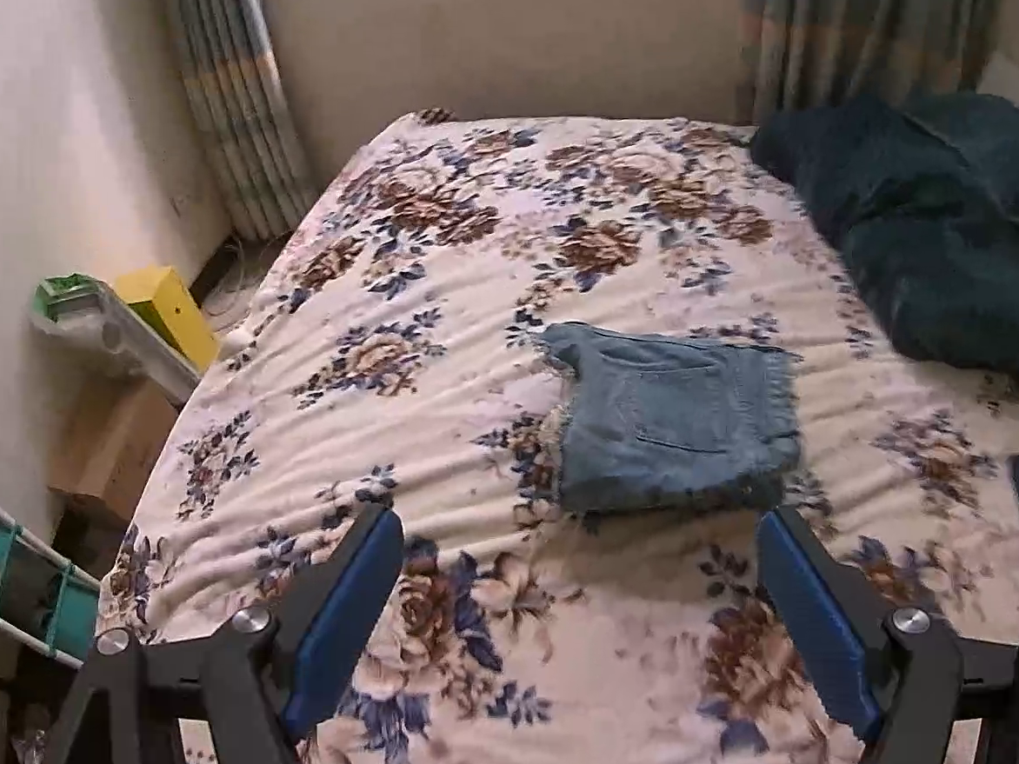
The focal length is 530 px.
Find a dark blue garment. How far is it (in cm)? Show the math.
Position in the image: (671, 423)
Endpoints: (566, 417), (794, 411)
Apparent size = sqrt((794 - 566)**2 + (417 - 411)**2) = 228 px
Physical size ~ 27.9 cm
Depth = focal length * physical size / apparent size = 530 * 27.9 / 228 = 64.9 cm
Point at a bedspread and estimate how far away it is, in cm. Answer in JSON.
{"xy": [575, 706], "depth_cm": 49.7}
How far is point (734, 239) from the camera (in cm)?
104.8
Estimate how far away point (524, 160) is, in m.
1.274
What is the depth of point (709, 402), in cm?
64.9
